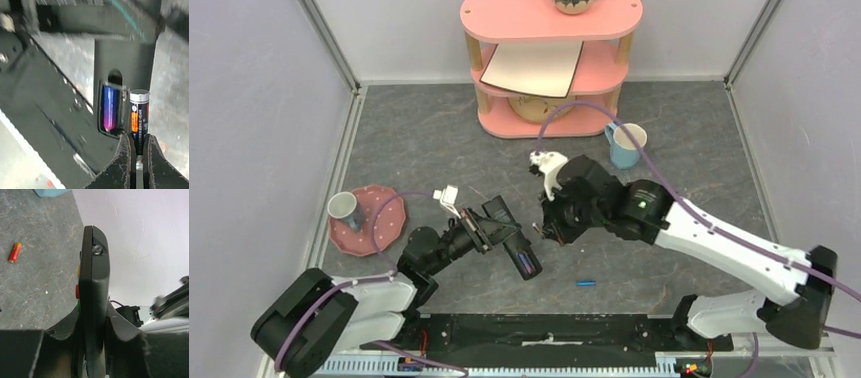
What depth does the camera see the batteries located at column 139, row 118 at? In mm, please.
136

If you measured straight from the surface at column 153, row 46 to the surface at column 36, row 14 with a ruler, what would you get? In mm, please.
81

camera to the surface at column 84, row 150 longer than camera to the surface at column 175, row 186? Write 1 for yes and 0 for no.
1

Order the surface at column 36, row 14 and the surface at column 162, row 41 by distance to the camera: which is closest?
surface at column 36, row 14

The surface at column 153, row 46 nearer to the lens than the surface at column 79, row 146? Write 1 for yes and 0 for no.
1

